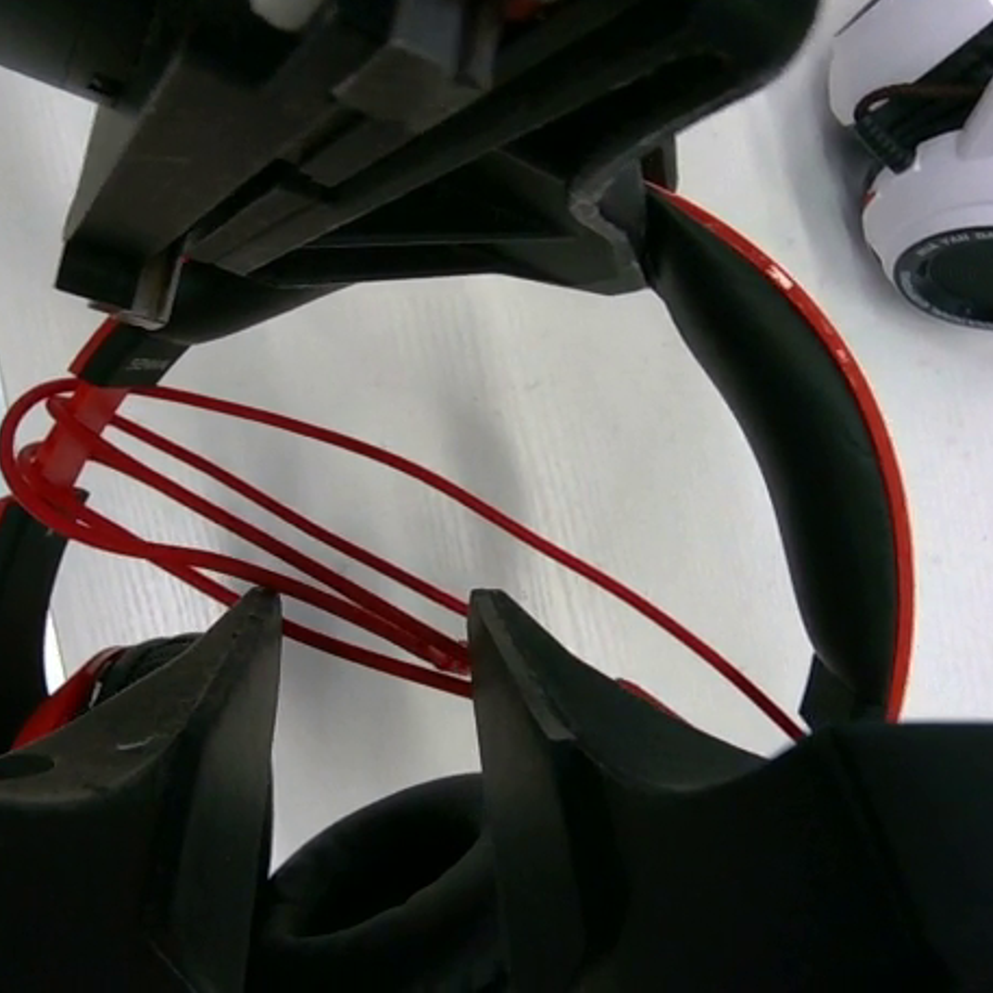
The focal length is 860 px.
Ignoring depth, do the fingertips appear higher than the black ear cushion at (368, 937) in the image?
Yes.

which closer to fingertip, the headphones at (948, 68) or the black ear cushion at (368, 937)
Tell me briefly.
I'd say the black ear cushion.

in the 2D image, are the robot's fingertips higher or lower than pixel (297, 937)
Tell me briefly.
The robot's fingertips are higher in the 2D image.

